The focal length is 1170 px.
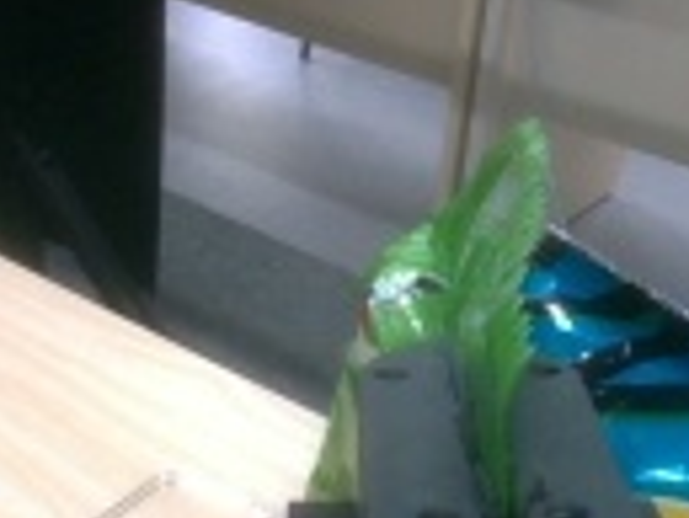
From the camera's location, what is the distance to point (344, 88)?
2.599 meters

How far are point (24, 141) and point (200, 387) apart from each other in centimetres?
108.2

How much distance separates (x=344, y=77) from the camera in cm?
266.2

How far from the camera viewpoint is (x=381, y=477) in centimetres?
8.5

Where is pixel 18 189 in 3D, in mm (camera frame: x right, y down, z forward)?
(-428, -89, 1544)

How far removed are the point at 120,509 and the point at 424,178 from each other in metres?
1.827

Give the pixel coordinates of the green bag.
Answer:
(462, 285)

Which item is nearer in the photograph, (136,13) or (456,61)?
(136,13)

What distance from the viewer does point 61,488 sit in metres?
0.438

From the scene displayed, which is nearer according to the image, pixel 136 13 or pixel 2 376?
pixel 2 376

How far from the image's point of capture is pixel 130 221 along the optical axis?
4.962 feet

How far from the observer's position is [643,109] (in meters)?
1.570

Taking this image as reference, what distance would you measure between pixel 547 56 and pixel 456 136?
0.186 meters

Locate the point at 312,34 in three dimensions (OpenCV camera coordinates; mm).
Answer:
(-49, -343, 1834)

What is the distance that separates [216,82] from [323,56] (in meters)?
0.306

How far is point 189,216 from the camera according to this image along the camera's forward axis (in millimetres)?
2030

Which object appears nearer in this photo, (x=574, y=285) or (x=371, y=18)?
(x=574, y=285)

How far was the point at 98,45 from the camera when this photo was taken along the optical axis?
1.412 metres
